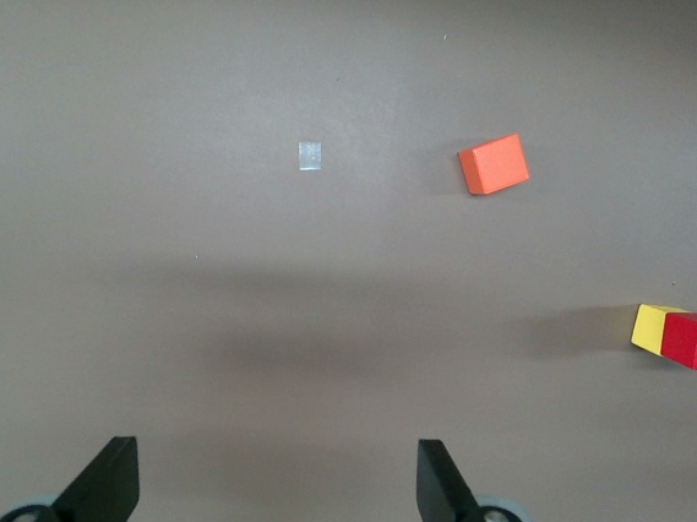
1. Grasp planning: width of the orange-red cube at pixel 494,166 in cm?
Around 6.2 cm, I'd say.
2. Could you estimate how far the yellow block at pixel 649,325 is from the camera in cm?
54.3 cm, roughly.
